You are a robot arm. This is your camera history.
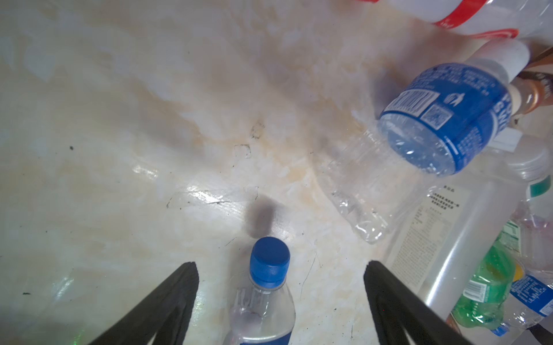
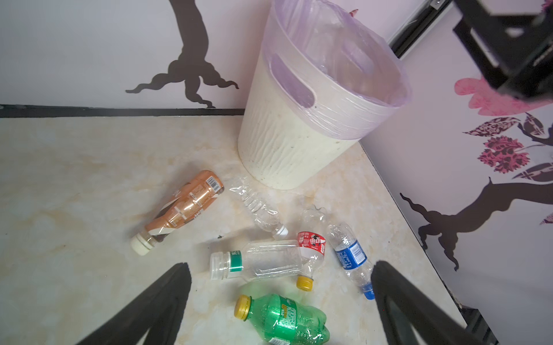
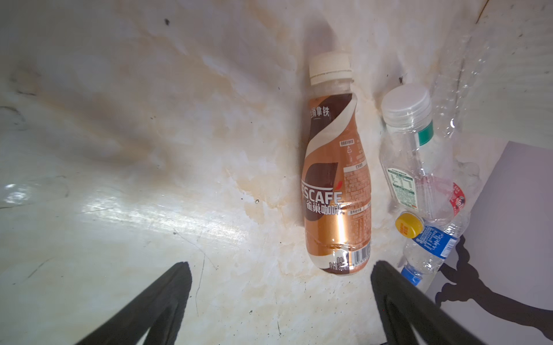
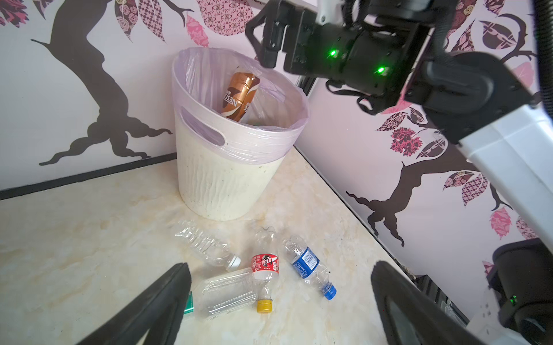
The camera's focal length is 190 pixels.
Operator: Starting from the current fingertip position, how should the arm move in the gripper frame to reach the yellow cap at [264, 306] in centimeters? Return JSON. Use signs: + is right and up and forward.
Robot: {"right_cm": -2.6, "up_cm": -30.9, "forward_cm": 15.6}
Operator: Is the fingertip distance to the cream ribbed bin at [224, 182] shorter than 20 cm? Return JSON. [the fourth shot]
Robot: {"estimate": false}
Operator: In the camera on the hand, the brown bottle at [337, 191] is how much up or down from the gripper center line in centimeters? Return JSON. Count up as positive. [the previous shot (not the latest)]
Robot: {"up_cm": 0.2}
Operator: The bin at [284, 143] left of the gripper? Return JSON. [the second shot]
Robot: {"estimate": false}
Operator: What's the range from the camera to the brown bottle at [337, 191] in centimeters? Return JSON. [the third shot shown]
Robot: {"estimate_cm": 15.1}
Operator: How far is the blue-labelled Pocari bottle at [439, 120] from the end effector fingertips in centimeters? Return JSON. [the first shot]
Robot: {"estimate_cm": 12.5}
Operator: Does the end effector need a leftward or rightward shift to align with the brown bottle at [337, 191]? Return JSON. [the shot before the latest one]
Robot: {"estimate": "right"}
